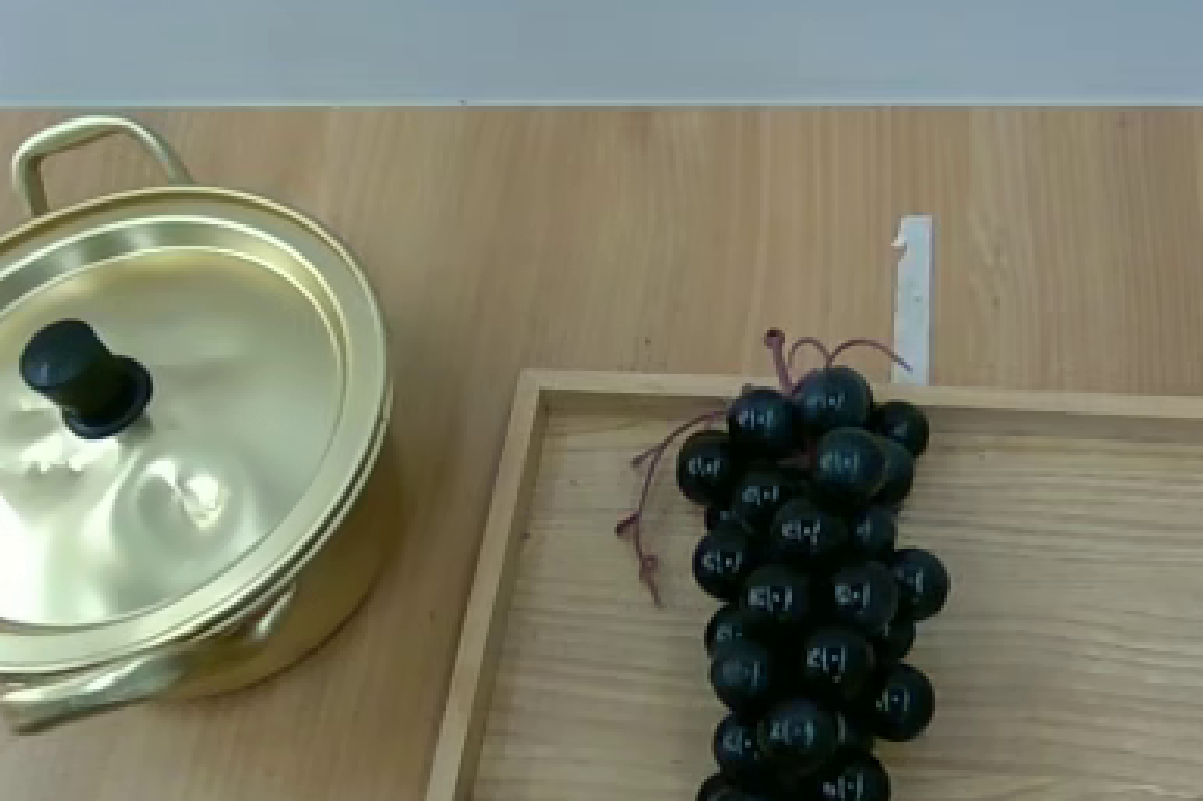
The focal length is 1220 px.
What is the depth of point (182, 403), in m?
0.350
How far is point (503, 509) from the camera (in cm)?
38.5
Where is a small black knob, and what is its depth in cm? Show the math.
Position in the image: (70, 366)
Endpoints: (58, 404), (111, 351)
Apparent size = sqrt((111 - 58)^2 + (404 - 351)^2) = 75 px
Real size ≈ 2.0 cm
Distance = focal length * real size / apparent size = 1220 * 2.0 / 75 = 32.5 cm
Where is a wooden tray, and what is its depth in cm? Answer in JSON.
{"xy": [1142, 656], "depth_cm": 35.9}
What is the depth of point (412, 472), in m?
0.423
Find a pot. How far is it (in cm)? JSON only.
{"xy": [104, 484], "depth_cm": 34.1}
